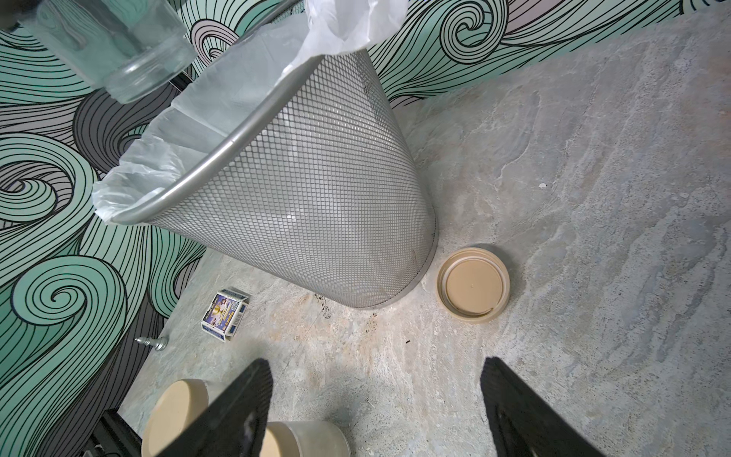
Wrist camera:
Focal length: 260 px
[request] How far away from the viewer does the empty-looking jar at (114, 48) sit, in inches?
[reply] That's 7.8 inches.
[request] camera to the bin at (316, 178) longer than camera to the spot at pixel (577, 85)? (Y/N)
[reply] N
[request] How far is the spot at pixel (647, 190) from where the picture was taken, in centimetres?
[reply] 28.0 centimetres, roughly.
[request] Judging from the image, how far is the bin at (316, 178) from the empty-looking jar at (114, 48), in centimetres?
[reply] My estimate is 18.9 centimetres.
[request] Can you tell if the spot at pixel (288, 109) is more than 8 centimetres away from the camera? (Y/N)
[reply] Y
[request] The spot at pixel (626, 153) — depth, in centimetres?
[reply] I'd say 30.9 centimetres.
